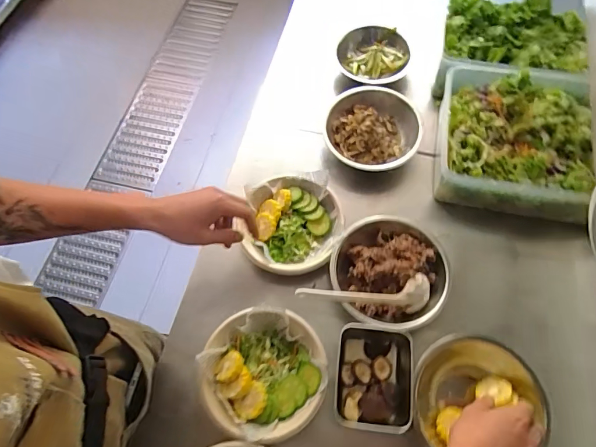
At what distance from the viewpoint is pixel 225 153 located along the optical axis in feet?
5.46

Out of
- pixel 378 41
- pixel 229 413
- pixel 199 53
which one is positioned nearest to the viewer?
pixel 229 413

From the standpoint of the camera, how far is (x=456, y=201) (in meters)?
0.72

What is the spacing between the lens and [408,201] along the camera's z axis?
79.0 centimetres

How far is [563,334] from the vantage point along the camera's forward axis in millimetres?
638

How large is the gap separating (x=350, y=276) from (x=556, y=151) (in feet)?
1.29

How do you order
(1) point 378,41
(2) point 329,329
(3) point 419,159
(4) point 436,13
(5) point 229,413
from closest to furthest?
1. (5) point 229,413
2. (2) point 329,329
3. (3) point 419,159
4. (1) point 378,41
5. (4) point 436,13

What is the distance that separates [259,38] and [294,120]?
0.74 m

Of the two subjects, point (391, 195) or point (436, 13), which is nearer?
point (391, 195)

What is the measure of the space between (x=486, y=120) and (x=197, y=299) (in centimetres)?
58.7

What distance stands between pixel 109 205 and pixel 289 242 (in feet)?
1.00

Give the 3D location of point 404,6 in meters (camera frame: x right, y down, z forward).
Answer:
(0.298, -0.608, 1.145)

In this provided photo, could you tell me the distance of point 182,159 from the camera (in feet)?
5.36

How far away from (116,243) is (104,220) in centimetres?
42.5

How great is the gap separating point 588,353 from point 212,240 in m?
0.58

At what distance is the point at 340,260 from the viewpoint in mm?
692

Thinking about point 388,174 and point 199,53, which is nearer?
point 388,174

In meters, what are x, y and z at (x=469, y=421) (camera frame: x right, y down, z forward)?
(0.183, 0.211, 0.436)

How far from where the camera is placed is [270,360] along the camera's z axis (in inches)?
24.59

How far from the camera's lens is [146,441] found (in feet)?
2.25

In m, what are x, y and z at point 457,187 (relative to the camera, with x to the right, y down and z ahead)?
(0.263, -0.059, 0.674)

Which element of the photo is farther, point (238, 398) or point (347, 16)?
point (347, 16)

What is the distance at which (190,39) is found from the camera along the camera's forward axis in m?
1.80
